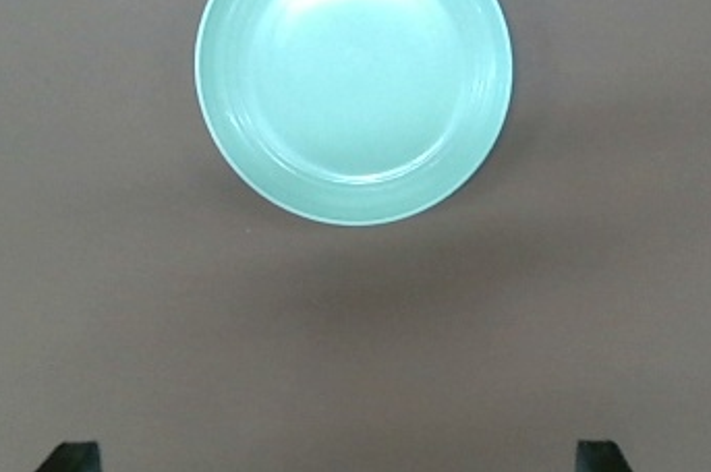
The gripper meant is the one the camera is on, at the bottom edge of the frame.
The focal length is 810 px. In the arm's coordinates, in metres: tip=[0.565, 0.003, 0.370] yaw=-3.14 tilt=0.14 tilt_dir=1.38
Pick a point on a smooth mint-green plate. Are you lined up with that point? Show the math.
Smooth mint-green plate: pixel (355, 73)
Going straight down, the gripper lands at: (391, 123)
Error right in the picture ≈ -0.023 m
Error up in the picture ≈ 0.032 m
Picture right, in the arm's axes = (cos(yaw), sin(yaw)) = (cos(-3.14), sin(-3.14)) = (-1.000, -0.002)
Picture up, in the arm's axes = (-sin(yaw), cos(yaw)) = (0.002, -1.000)
Move = error right × picture right + error up × picture up = -0.023 × (-1.000, -0.002) + 0.032 × (0.002, -1.000) = (0.023, -0.032) m
New position = tip + move = (0.565, 0.003) + (0.023, -0.032) = (0.588, -0.029) m
Distance to move = √(0.023² + (-0.032)²) = 0.039 m
Lined up (within 0.02 m)? 0.039 ≥ 0.02, so no
